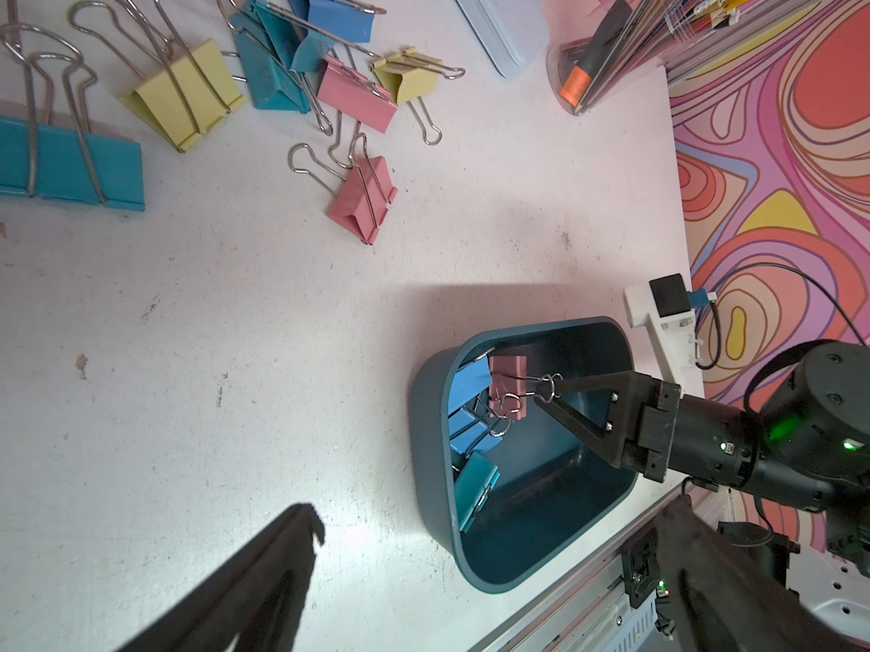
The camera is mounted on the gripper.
How far is the yellow binder clip at pixel x=183, y=100 from where the fingertips are? Report lengths in centimeters. Leave out the unit.
Answer:
24.6
teleop check: sideways distance from claw to the teal binder clip at pixel x=96, y=177? Report lengths in centimeters. Leave out the unit. Use signs: + is right.
Answer:
-18.2
Homework: given the wrist camera view, must the robot's hand move up or down to point directly at the teal binder clip at pixel x=96, y=177?
Answer:
up
How far does the teal binder clip at pixel x=96, y=177 lie from the point of view of this shot? Report lengths in centimeters. Leave out the unit.
Answer:
17.0
